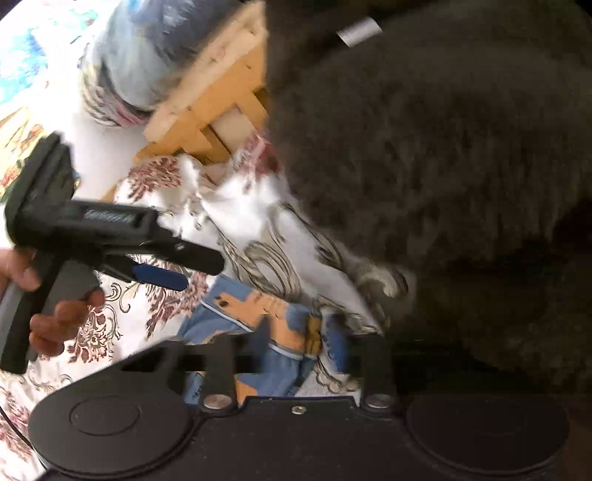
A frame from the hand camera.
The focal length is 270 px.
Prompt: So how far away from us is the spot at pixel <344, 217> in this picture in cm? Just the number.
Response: 10.3

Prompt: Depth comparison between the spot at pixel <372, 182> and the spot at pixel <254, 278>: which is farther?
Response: spot at pixel <254, 278>

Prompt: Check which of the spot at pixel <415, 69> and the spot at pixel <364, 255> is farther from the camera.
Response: spot at pixel <364, 255>

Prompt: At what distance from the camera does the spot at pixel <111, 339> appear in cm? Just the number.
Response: 35.8

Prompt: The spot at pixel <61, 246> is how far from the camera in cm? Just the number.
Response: 12.7

